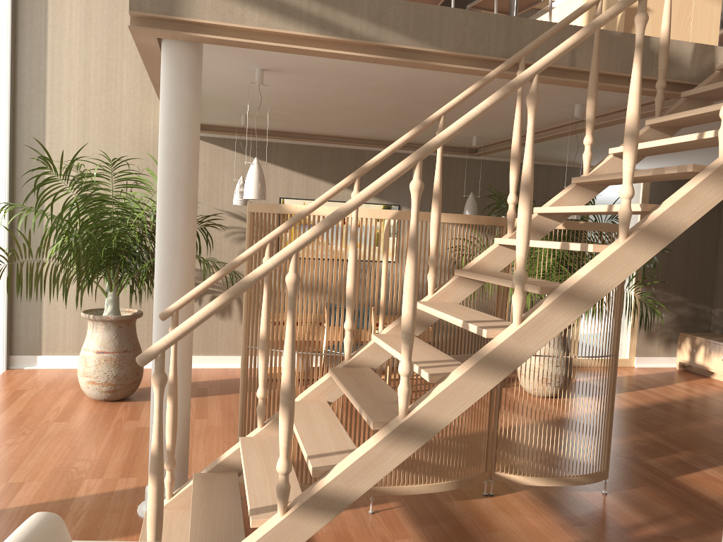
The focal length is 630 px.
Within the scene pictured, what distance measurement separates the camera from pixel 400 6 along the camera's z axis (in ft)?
10.4

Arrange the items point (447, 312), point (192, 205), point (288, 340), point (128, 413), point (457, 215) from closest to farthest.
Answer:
point (288, 340) → point (447, 312) → point (192, 205) → point (457, 215) → point (128, 413)

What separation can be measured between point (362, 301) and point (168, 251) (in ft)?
3.34

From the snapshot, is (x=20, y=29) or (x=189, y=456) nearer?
(x=189, y=456)

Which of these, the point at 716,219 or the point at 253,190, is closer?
the point at 253,190

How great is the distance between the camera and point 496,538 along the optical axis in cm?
318

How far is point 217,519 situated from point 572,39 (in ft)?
7.54

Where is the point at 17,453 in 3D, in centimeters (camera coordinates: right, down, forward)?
(-218, 115, 396)

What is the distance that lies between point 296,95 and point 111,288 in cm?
220

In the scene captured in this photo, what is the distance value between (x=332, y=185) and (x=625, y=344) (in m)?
4.13

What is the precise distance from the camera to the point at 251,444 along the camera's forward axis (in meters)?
2.92

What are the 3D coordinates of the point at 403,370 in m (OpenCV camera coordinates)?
(0.15, 0.35, 2.21)

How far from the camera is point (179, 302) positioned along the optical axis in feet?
9.56

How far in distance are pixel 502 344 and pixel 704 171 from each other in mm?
1094

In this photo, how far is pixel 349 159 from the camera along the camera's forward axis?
6.69 m

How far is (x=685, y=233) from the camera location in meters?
7.77

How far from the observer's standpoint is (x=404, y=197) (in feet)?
22.5

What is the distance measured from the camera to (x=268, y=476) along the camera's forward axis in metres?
2.56

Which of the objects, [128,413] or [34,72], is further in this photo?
[34,72]

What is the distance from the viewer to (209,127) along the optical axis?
20.6ft

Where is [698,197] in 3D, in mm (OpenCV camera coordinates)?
(1306, -286, 2426)

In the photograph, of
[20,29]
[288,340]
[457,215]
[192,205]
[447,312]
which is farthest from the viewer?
[20,29]

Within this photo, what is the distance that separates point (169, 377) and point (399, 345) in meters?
1.09
